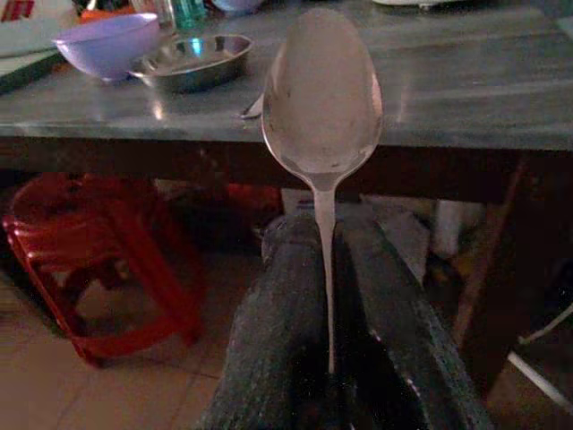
range to the spot at pixel x=539, y=238	326 millimetres
straight-line distance the spot at pixel x=539, y=28 to the spot at pixel x=462, y=30	85 millimetres
depth to the shiny metal spoon @ x=320, y=98	119 millimetres
the spot at pixel x=137, y=273 depth (from camera)	822 millimetres
nearer the camera, the spot at pixel x=462, y=30 or the spot at pixel x=58, y=203	The spot at pixel x=462, y=30
depth of the spot at pixel x=539, y=28	439 millimetres
dist the spot at pixel x=58, y=203 to the shiny metal spoon @ x=320, y=98	842 millimetres
